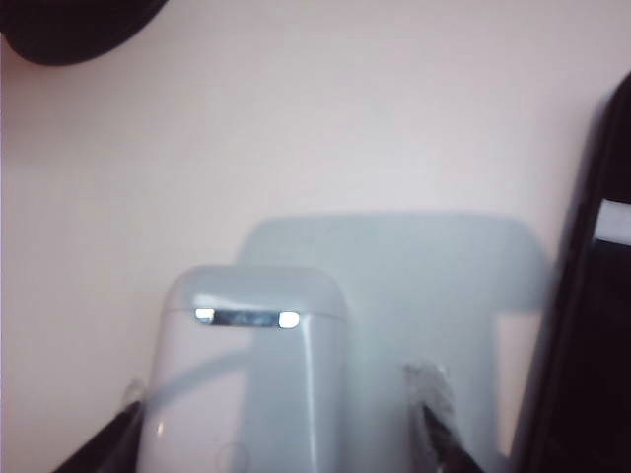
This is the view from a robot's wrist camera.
Taken left-right from the claw, the case at (251, 378) is located 6 millimeters left.
